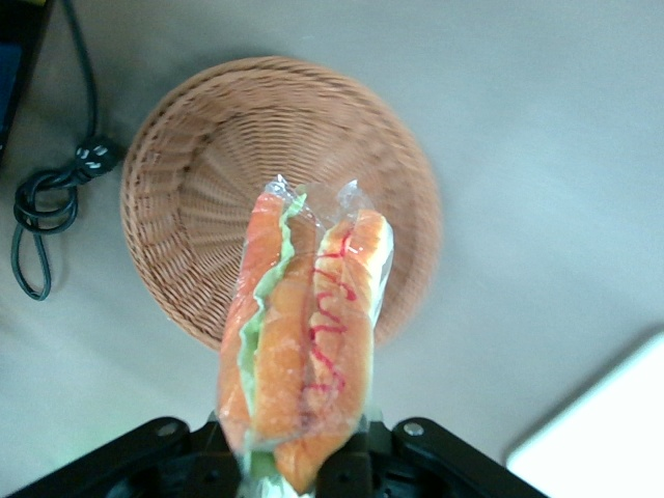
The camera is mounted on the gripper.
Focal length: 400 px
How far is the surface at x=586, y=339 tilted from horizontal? 0°
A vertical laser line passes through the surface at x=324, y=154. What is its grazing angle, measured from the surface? 88°
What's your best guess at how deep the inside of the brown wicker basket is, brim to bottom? 1.8 in
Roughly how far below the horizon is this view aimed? 69°
